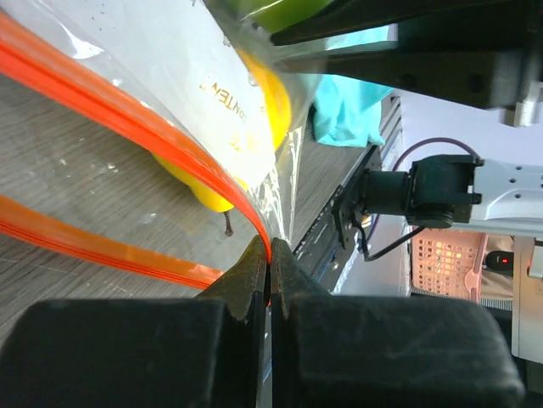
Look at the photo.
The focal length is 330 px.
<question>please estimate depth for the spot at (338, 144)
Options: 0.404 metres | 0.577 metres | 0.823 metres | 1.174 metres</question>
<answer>0.404 metres</answer>
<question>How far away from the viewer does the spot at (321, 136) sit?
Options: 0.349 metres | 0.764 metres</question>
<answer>0.349 metres</answer>
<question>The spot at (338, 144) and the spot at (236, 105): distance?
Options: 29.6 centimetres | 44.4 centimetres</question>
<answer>29.6 centimetres</answer>
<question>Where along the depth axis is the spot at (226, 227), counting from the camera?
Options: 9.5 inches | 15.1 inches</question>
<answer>9.5 inches</answer>
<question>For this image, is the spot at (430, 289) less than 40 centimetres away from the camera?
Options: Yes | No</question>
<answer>No</answer>
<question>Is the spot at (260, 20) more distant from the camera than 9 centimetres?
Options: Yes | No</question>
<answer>Yes</answer>
